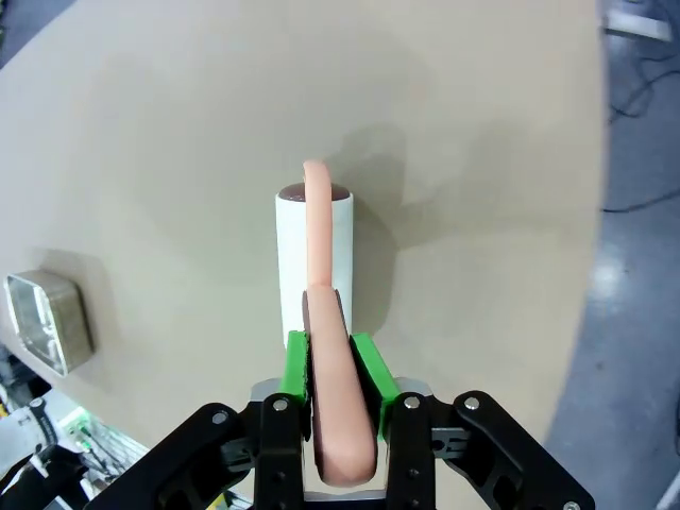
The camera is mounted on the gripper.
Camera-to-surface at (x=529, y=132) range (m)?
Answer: 0.194
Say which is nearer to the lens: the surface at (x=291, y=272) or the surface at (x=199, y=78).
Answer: surface at (x=291, y=272)
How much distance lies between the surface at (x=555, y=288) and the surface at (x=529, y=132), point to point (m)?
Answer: 0.094
